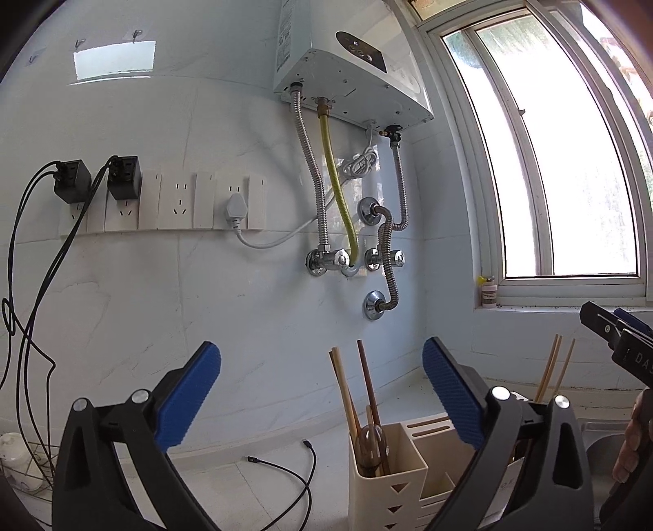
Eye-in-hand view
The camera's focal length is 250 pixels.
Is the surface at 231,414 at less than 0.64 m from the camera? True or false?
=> True.
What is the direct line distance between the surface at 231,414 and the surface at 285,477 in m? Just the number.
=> 0.141
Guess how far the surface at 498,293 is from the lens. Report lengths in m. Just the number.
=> 0.548
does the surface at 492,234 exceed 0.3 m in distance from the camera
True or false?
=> True.
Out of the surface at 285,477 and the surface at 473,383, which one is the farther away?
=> surface at 285,477
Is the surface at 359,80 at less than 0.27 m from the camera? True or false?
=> False.
